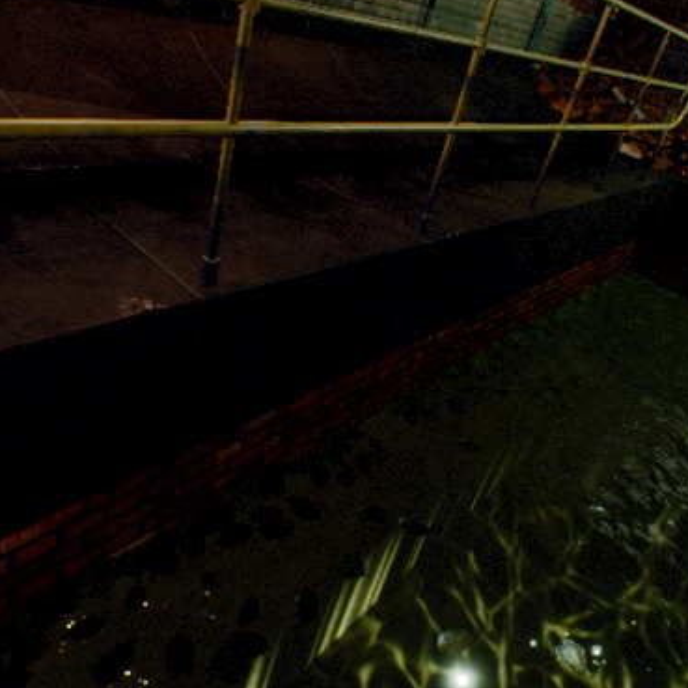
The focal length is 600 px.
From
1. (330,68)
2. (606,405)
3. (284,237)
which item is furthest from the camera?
(606,405)

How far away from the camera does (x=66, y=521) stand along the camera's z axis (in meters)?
2.28

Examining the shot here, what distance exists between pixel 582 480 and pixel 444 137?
18.7 feet

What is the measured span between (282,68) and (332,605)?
13.8 ft

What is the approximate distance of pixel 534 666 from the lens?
673 cm

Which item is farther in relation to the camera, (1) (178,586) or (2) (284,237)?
(1) (178,586)

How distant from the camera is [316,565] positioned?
439 cm

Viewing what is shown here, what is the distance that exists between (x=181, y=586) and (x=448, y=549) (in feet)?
14.2

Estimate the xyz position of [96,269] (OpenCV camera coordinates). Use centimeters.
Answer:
(-79, -26, 204)

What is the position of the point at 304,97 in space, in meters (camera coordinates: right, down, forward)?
(-0.25, -1.68, 3.95)

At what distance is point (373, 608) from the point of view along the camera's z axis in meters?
6.10

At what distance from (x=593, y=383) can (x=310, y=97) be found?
18.0 feet

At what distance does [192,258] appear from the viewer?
88.2 inches

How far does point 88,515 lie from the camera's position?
235 centimetres

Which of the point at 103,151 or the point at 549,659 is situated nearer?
the point at 103,151

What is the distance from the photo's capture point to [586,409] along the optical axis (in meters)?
7.77

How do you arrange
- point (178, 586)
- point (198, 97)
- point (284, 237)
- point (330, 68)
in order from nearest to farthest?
point (284, 237), point (178, 586), point (198, 97), point (330, 68)

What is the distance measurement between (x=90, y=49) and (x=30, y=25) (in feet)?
0.88

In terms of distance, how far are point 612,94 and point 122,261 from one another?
24.4ft

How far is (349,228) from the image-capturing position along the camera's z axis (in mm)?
2806

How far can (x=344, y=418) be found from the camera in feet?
11.3

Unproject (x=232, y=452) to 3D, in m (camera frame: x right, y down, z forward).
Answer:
(-0.48, 0.46, 2.80)

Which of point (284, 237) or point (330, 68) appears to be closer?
point (284, 237)
